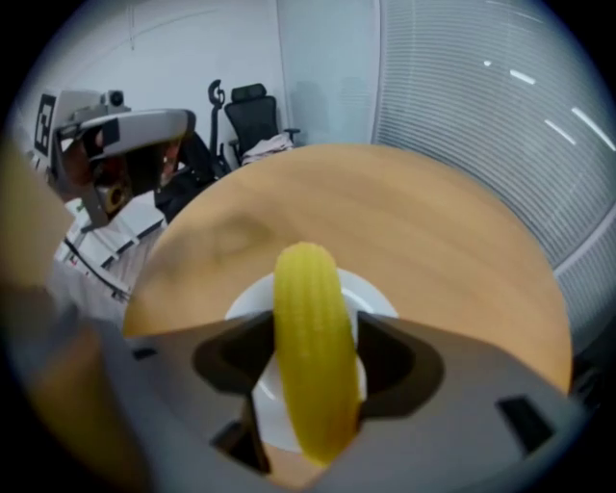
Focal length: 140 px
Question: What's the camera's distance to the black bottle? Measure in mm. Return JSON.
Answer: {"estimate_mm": null}

Question: Estimate the distance that separates the surface at (381, 124) and the surface at (249, 188). Measure in mm. Return JSON.
Answer: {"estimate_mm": 786}

Question: Is there a corn cob in this image? Return JSON.
Answer: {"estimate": true}

Question: Where in the image do you see a plate, and how far from the camera (in mm)? Return JSON.
Answer: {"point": [248, 300], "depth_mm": 115}

Question: What is the direct line distance between the surface at (274, 116) and the surface at (230, 162)? Measure in mm. Return JSON.
Answer: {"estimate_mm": 662}

